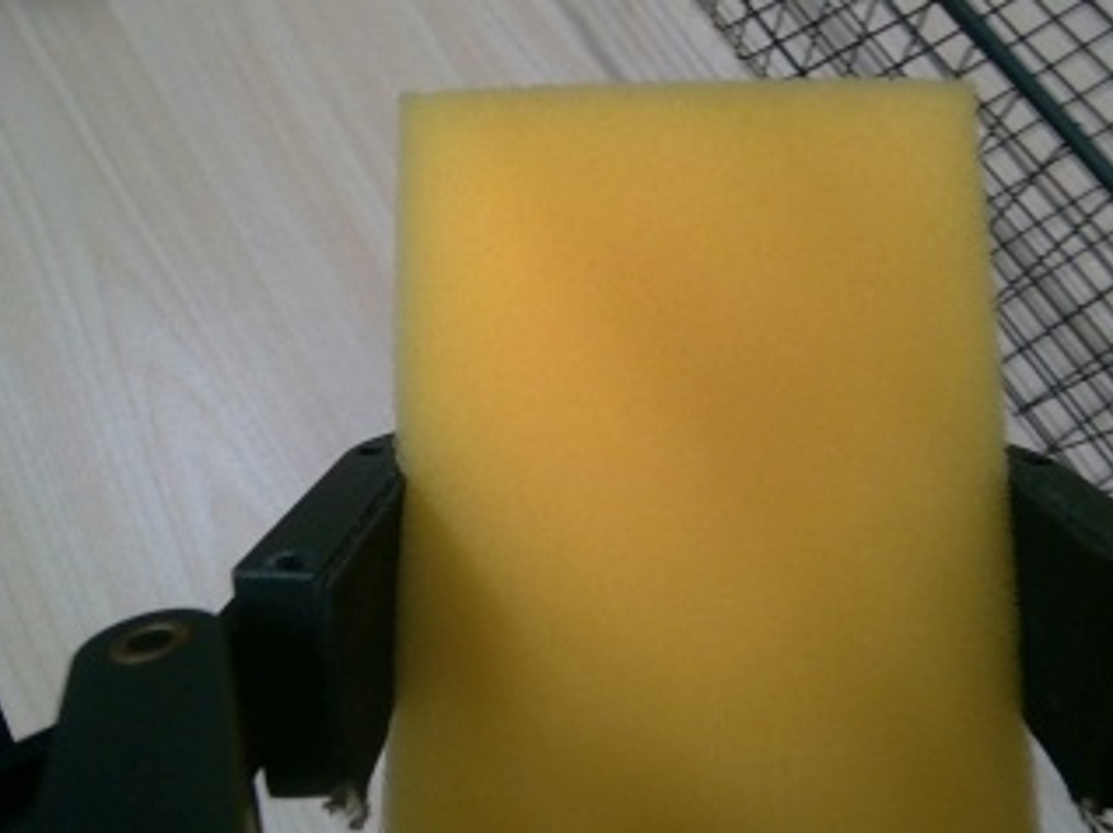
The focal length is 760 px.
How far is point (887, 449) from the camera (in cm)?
8.1
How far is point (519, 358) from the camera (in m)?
0.081
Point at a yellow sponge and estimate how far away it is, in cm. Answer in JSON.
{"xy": [705, 596], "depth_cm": 7.9}
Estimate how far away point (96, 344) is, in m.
0.214
